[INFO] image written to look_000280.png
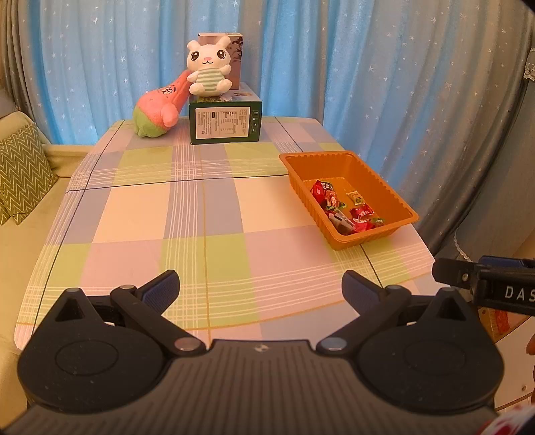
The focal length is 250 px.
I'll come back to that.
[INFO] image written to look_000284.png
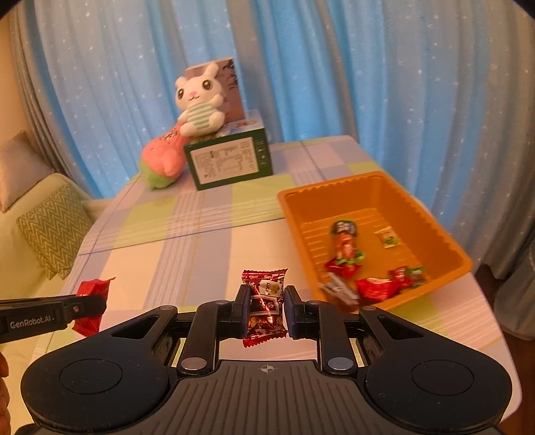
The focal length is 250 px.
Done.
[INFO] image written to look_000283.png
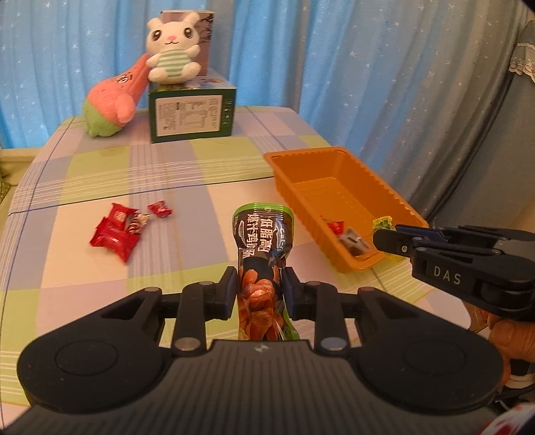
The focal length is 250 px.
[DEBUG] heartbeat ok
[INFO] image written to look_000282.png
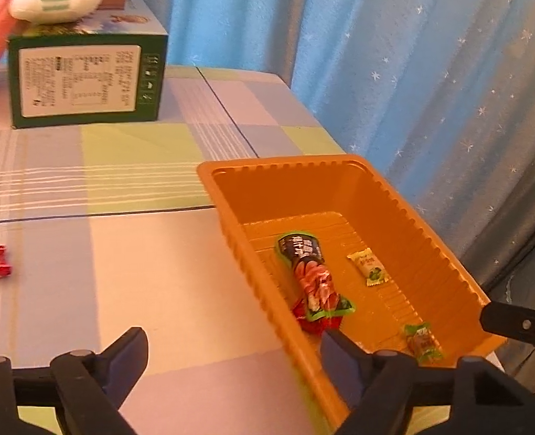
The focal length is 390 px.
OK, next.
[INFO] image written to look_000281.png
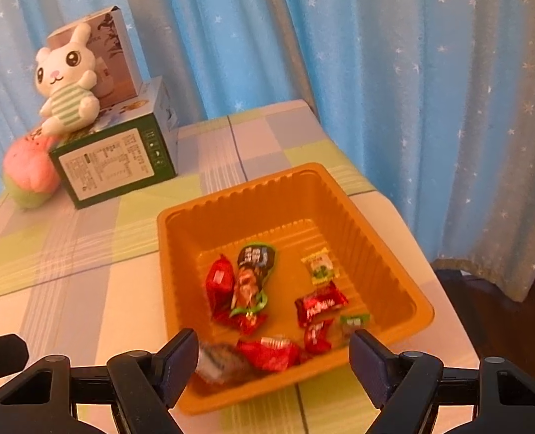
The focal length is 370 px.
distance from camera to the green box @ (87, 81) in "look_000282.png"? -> 42.9 centimeters
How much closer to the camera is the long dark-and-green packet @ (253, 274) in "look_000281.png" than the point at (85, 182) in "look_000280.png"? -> 12.3 centimeters
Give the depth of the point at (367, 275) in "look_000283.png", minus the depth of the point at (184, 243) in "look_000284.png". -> -11.2 centimeters
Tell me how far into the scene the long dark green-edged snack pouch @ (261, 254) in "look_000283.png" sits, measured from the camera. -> 15.3 centimeters
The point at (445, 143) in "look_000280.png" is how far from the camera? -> 92.3 centimeters
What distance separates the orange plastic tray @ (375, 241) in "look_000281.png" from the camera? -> 34.4 centimeters
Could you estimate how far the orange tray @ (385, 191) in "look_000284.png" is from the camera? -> 42.0 centimeters
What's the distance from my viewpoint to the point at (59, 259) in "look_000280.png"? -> 34.4 centimeters
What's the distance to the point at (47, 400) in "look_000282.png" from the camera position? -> 7.7 centimeters
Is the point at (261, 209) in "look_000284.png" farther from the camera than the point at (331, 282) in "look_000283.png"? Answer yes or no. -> yes
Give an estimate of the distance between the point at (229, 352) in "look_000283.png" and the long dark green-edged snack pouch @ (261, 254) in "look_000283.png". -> 9.6 centimeters
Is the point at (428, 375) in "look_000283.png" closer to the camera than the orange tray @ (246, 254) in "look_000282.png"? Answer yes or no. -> yes
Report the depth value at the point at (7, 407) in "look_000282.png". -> 6.2 centimeters
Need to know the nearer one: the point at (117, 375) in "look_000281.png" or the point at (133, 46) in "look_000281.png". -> the point at (117, 375) in "look_000281.png"
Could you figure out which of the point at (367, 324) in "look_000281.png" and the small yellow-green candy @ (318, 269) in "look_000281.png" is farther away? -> the small yellow-green candy @ (318, 269) in "look_000281.png"
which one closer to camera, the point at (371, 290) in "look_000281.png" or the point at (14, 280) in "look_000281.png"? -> the point at (371, 290) in "look_000281.png"
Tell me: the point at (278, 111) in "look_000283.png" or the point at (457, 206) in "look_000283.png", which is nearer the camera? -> the point at (278, 111) in "look_000283.png"
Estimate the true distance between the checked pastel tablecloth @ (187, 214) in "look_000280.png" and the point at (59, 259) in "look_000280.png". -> 27.4 centimeters
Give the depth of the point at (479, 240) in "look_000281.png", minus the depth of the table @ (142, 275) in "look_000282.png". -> 79.3 centimeters
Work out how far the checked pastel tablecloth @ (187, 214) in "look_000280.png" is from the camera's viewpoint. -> 47.2 centimeters
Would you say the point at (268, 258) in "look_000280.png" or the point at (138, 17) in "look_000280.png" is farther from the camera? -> the point at (138, 17) in "look_000280.png"
